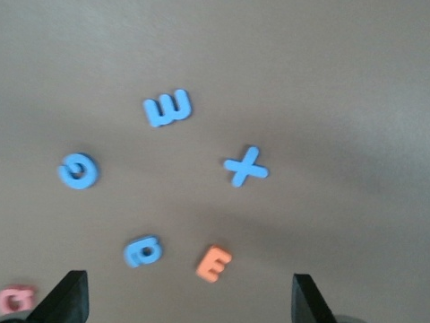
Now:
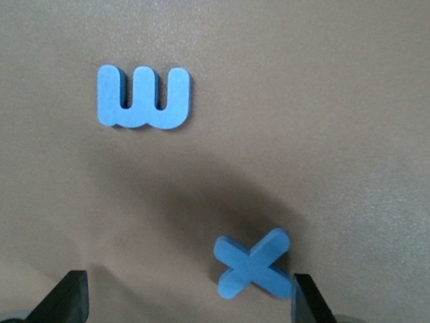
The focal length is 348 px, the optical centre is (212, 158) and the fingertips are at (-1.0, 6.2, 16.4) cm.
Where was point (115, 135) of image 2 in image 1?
[160, 130]
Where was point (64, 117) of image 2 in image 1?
[134, 130]
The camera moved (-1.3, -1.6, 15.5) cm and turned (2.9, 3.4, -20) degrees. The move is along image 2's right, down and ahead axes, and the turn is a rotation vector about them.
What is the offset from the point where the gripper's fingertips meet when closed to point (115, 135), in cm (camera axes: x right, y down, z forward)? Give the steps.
Same point in image 1: (160, 130)
Lens distortion: small
With the camera's turn undone = (160, 130) rotated by (-2.9, -3.4, 20) degrees = (149, 127)
Parallax in x = 149 - 115 = 34 px
Pixels from centre = 149 - 212 = -63 px
Depth = (focal length * move right - pixels from centre * move ahead) / parallax = (348 * (-1.3) - (-63) * 15.5) / 34 = (-452.4 - (-976.5)) / 34 = 524.1 / 34 = 15.4 cm
Right of the camera = (x - centre x) * depth / focal length = (115 - 212) * 15.4 / 348 = -4.3 cm
Down from the camera = (y - centre y) * depth / focal length = (135 - 158) * 15.4 / 348 = -1.0 cm
From the fingertips = (right, down, depth) - fingertips = (-4.3, -1.0, 15.4) - (-1.0, 6.2, 16.4) = (-3.3, -7.2, -1.0) cm
If I closed now, would that point be between the fingertips? no
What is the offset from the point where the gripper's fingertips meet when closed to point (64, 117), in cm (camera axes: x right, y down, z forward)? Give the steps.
Same point in image 1: (134, 130)
Lens distortion: small
With the camera's turn undone = (134, 130) rotated by (-2.9, -3.4, 20) degrees = (124, 118)
Parallax in x = 124 - 64 = 60 px
Pixels from centre = 124 - 212 = -88 px
Depth = (focal length * move right - pixels from centre * move ahead) / parallax = (348 * (-1.3) - (-88) * 15.5) / 60 = (-452.4 - (-1364)) / 60 = 911.6 / 60 = 15.2 cm
Right of the camera = (x - centre x) * depth / focal length = (64 - 212) * 15.2 / 348 = -6.5 cm
Down from the camera = (y - centre y) * depth / focal length = (117 - 158) * 15.2 / 348 = -1.8 cm
From the fingertips = (right, down, depth) - fingertips = (-6.5, -1.8, 15.2) - (-1.0, 6.2, 16.4) = (-5.5, -8.0, -1.2) cm
If I closed now, would that point be between the fingertips? no
